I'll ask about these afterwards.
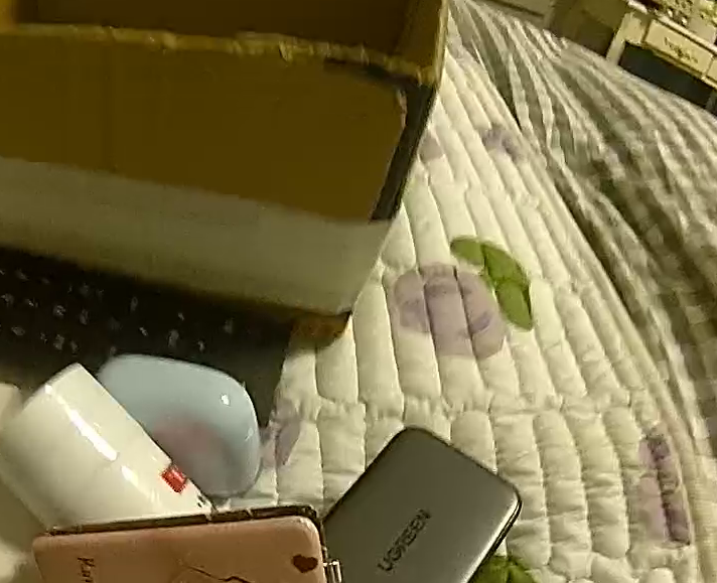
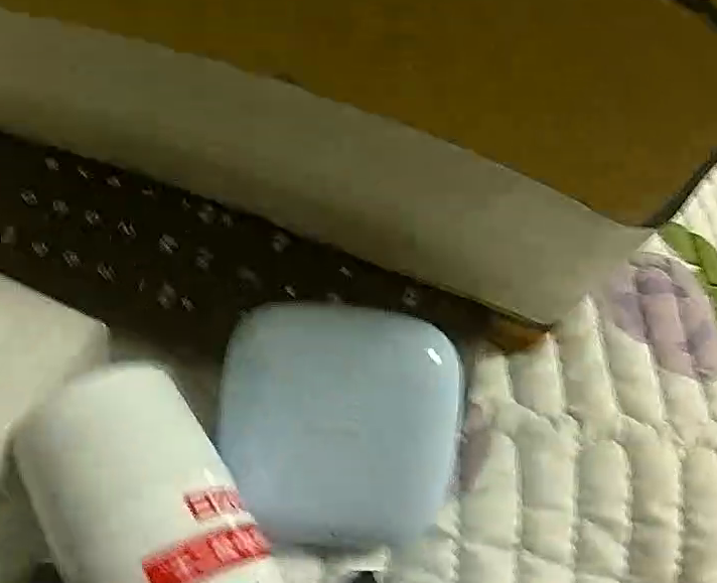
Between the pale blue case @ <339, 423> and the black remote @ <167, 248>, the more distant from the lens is the black remote.
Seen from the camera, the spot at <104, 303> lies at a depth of 132 mm.
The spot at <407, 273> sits 150 mm from the camera.
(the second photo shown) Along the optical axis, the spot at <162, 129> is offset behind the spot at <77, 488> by 44 mm.
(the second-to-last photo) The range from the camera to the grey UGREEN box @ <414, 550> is 146 mm.
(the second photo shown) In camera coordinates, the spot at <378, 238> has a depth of 143 mm.
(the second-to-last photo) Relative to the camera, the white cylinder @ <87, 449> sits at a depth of 131 mm.
